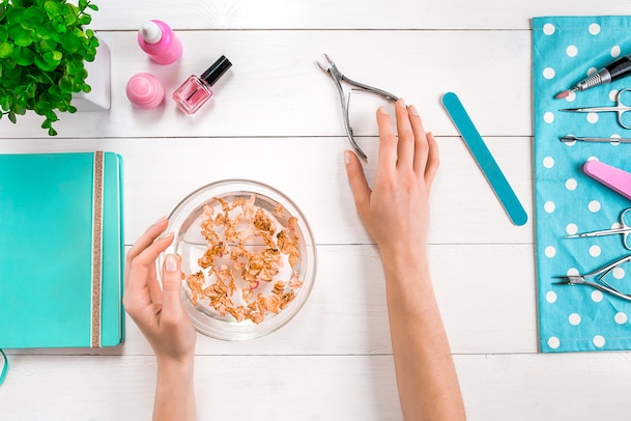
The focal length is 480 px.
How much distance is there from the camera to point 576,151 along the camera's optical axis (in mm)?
725

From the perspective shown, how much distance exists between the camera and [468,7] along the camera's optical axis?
2.39 feet

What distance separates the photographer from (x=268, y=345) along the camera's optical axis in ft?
2.35

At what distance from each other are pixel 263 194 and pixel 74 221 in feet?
0.92

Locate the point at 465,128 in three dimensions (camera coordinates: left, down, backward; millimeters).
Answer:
(-225, -123, -724)

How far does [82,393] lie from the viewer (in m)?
0.72

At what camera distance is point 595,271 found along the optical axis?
28.4 inches

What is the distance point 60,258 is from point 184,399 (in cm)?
27

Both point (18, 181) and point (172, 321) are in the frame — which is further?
point (18, 181)

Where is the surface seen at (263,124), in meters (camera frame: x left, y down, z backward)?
(0.08, -0.13, -0.72)

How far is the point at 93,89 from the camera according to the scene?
0.68 metres

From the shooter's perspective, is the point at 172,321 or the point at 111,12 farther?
the point at 111,12

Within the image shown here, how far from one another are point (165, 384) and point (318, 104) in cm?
45

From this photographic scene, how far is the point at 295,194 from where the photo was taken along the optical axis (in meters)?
0.72

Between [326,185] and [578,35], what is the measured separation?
44 cm

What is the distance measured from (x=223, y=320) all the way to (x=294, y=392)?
0.51ft

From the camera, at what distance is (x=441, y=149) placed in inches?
28.7

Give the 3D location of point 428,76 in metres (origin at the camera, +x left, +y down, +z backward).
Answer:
(-0.17, -0.20, -0.73)

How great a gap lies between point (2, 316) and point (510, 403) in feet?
2.50

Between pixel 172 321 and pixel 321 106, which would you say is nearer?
pixel 172 321

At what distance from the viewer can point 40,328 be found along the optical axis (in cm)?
70
